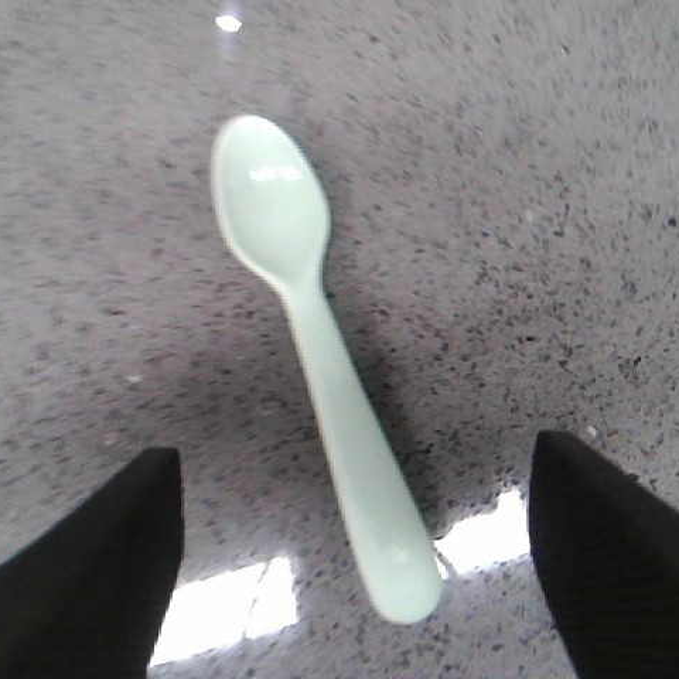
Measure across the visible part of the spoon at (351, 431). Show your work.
True size ≈ 16.4 cm
Edge pixels: (237, 116), (420, 620)
Size in pixels = √((420 − 237)² + (620 − 116)²) = 536 px
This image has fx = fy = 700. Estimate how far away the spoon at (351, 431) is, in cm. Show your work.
Distance from the camera = focal length × true size / size in pixels = 700 × 16.4 / 536 = 21.4 cm
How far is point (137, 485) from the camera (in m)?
0.098
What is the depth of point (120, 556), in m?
0.089
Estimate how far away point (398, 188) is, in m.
0.236
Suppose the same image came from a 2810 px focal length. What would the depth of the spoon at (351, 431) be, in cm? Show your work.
Distance from the camera = focal length × true size / size in pixels = 2810 × 16.4 / 536 = 86.0 cm
